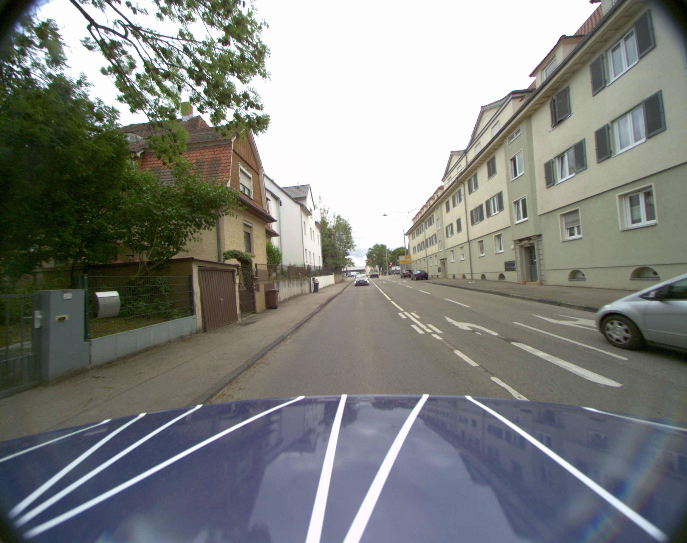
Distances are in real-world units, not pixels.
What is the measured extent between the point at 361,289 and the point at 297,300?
9.18 metres

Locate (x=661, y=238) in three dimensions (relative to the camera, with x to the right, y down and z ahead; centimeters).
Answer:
(1094, -123, 832)

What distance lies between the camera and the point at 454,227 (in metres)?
26.7

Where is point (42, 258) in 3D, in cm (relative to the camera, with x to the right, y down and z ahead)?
(-683, -36, 545)

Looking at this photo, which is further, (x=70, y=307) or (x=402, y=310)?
(x=402, y=310)

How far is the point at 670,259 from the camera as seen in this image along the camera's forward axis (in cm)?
815

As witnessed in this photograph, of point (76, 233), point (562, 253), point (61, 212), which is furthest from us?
point (562, 253)

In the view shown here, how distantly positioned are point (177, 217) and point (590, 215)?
52.8ft

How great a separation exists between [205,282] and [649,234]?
603 inches

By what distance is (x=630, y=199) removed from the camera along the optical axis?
31.2 ft

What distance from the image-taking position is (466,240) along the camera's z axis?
24.0 m

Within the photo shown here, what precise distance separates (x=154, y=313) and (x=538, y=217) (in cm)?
1834

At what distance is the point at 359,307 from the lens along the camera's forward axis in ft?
37.6

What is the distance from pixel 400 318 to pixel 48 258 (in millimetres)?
9128

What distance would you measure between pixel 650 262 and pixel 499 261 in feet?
32.1

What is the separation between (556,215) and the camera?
41.9ft

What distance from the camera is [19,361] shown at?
364cm

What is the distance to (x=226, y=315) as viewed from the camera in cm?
814

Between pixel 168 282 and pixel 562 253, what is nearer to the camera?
pixel 168 282

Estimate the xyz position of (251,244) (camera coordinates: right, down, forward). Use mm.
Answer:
(-5148, -1634, 13243)

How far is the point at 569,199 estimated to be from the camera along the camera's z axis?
38.8 ft

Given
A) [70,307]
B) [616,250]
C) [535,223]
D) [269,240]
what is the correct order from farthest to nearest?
1. [269,240]
2. [535,223]
3. [616,250]
4. [70,307]

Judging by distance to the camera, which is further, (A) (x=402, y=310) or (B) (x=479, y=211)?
(B) (x=479, y=211)
